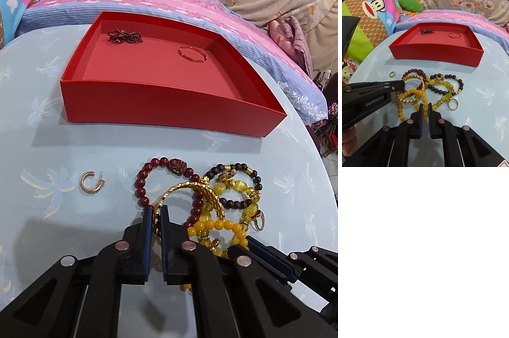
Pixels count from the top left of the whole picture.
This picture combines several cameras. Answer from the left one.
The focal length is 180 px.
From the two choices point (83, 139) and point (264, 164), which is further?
point (264, 164)

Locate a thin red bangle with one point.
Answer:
(192, 54)

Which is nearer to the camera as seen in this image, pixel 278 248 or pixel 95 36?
pixel 278 248

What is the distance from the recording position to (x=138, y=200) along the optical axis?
0.446 feet

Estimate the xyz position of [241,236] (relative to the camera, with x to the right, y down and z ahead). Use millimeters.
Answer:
(57, 52, 122)

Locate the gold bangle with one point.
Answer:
(185, 187)

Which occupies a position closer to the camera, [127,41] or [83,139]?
[83,139]

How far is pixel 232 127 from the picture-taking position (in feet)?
0.62

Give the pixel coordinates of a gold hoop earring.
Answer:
[91, 182]

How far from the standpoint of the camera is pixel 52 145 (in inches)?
5.17

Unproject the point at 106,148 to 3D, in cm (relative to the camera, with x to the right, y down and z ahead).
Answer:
(-5.4, -1.8, 14.7)

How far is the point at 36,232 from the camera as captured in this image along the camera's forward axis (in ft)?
0.32

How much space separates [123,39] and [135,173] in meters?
0.25

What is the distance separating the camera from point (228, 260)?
73 mm

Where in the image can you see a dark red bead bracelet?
(165, 163)

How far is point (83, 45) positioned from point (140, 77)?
8.4cm

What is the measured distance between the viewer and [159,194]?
143 millimetres

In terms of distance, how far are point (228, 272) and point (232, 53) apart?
1.090ft

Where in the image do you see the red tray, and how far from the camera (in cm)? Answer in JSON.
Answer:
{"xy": [169, 110], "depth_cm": 15.2}

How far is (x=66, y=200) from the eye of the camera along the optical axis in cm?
11.7

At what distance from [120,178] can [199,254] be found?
9.0 cm

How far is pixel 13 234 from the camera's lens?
89 mm
